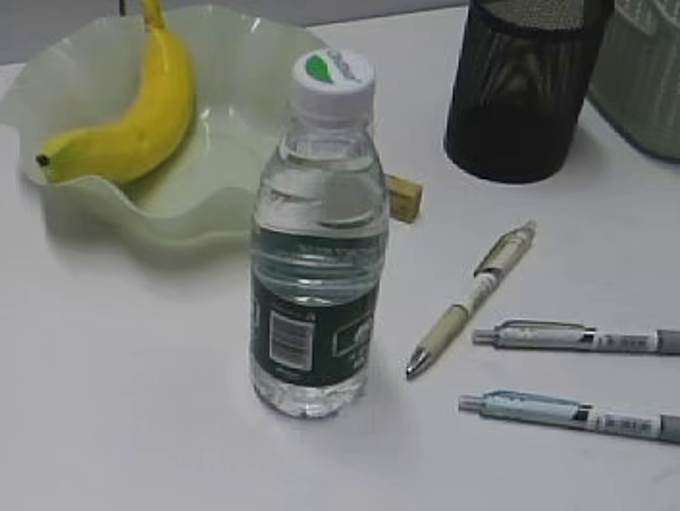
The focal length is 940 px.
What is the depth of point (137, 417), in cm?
46.4
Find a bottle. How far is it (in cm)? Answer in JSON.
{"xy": [320, 261], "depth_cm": 38.9}
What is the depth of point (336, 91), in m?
0.345
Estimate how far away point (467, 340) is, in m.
0.500
